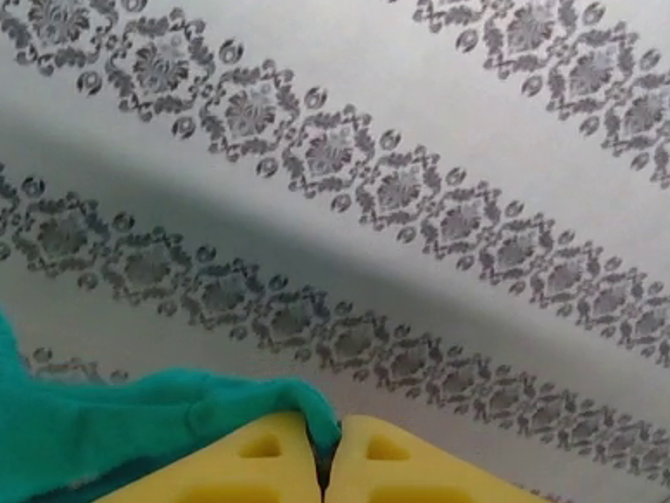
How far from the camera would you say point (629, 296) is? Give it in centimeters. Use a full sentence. Point (629, 296) is at a depth of 58.5 cm.
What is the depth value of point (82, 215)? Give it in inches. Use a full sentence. Looking through the camera, point (82, 215) is about 16.8 in away.
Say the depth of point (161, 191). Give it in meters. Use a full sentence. Point (161, 191) is at a depth of 0.427 m.
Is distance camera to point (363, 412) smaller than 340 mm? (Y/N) N.
